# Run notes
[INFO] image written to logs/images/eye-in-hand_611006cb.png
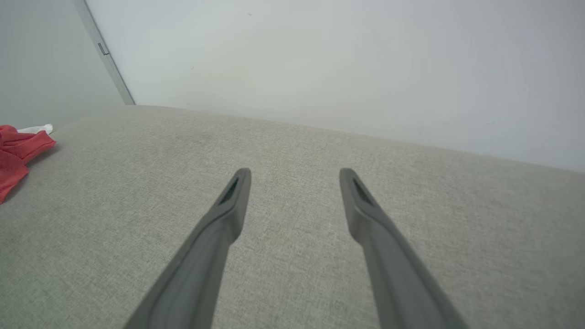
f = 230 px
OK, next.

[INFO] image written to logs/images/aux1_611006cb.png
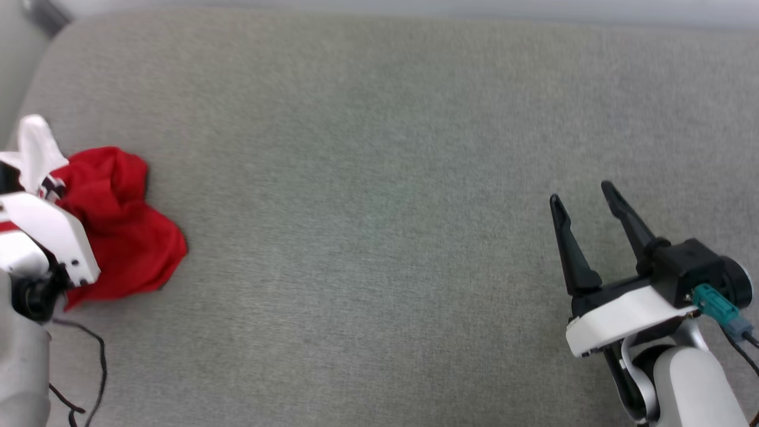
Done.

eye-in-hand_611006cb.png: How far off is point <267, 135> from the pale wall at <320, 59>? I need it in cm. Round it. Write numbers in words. twenty-two centimetres
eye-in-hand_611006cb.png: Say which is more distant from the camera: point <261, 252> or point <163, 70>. point <163, 70>
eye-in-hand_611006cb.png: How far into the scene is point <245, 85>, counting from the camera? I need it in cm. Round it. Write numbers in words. fifty-seven centimetres
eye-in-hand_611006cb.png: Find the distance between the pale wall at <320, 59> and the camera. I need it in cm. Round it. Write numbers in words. forty-six centimetres
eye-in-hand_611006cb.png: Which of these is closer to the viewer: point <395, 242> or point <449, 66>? point <395, 242>
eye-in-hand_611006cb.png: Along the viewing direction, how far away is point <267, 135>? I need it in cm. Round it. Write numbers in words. thirty-five centimetres
